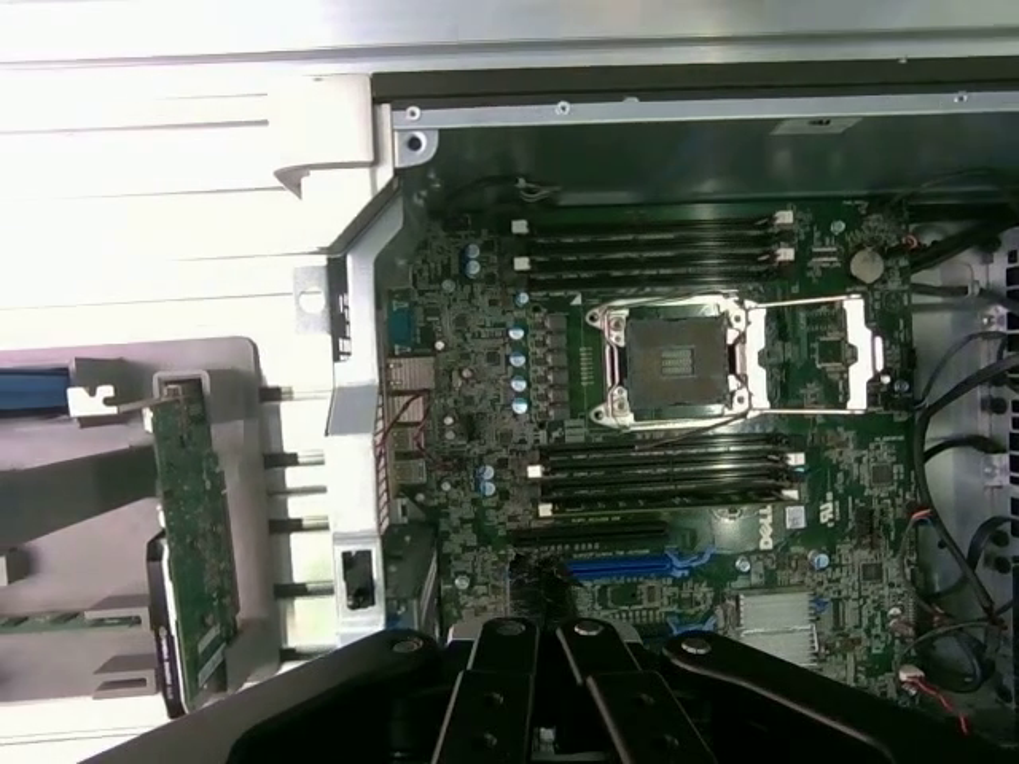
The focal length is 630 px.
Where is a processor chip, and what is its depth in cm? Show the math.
Pixel: (677, 358)
Opposite edges: (628, 363), (728, 363)
Span in pixels = 728 - 628 = 100 px
Physical span ≈ 5.8 cm
Distance = focal length · physical span / span in pixels = 630 · 5.8 / 100 = 36.5 cm
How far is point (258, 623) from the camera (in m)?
0.370
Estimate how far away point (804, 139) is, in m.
0.259
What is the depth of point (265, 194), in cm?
37.1
